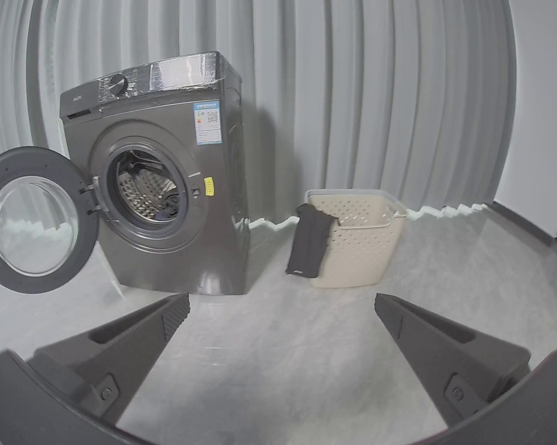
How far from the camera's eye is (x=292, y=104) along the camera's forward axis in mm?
972

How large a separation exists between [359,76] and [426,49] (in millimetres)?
522

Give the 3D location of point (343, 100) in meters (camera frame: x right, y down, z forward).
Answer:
(0.357, -0.654, 0.931)

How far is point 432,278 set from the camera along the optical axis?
823 mm

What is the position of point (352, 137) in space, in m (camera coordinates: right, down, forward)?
(0.420, -0.471, 1.012)

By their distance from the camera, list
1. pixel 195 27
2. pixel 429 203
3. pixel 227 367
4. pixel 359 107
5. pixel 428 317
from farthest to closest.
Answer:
pixel 429 203 → pixel 359 107 → pixel 195 27 → pixel 227 367 → pixel 428 317

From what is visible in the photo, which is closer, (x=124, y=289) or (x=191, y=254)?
(x=191, y=254)

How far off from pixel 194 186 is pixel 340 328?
68.8 centimetres

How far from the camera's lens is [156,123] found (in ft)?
1.47

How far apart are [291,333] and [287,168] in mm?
857

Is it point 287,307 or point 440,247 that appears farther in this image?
point 440,247

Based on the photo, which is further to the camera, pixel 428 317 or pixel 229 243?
pixel 229 243

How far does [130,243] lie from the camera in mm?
652

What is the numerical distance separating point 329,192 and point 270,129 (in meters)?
0.47

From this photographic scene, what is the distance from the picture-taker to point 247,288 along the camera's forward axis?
0.85m

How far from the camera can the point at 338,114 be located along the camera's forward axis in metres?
0.98

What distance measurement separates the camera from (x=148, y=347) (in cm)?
6.9

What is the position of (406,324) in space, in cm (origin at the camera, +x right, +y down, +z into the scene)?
(5.8, 4.8, 7.8)

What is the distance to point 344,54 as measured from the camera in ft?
2.60

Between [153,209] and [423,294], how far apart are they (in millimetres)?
1311

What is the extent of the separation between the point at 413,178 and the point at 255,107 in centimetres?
115.7

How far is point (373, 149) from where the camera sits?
107.8 cm

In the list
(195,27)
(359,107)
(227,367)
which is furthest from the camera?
(359,107)
